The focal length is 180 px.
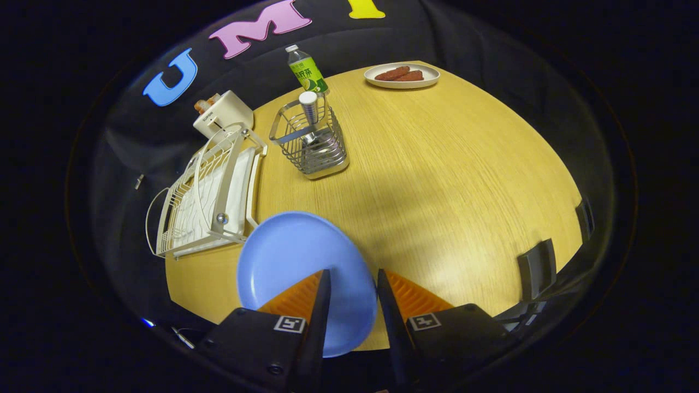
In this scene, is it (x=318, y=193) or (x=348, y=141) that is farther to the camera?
(x=348, y=141)

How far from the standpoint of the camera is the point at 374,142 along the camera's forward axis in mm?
251

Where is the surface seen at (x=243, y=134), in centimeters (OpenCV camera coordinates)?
(-20.6, -14.8, 26.5)

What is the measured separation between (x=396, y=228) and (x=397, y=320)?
0.396ft

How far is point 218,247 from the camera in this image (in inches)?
9.83

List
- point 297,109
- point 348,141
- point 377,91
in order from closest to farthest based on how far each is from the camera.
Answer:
point 348,141 < point 377,91 < point 297,109

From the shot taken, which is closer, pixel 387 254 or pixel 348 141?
pixel 387 254

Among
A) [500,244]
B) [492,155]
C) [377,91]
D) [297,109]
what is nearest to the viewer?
[500,244]

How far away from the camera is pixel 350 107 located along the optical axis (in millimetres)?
321

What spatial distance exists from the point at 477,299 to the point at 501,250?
0.204 feet

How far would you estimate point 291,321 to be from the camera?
2.51 inches

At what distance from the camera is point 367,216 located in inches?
7.96

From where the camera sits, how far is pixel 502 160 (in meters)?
0.168

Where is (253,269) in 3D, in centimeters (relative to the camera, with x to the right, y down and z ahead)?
(-13.0, 9.8, 19.1)

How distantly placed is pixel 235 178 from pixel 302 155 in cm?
21.8

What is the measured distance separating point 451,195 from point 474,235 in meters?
0.057

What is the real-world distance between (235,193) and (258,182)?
63 millimetres

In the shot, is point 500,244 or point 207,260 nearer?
point 500,244

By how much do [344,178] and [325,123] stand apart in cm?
9.2

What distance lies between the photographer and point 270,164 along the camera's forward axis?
0.303m

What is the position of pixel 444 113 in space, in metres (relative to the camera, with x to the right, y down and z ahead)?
(0.151, -0.172, 0.234)

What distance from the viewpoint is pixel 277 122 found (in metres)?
0.189

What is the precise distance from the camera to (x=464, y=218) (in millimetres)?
161
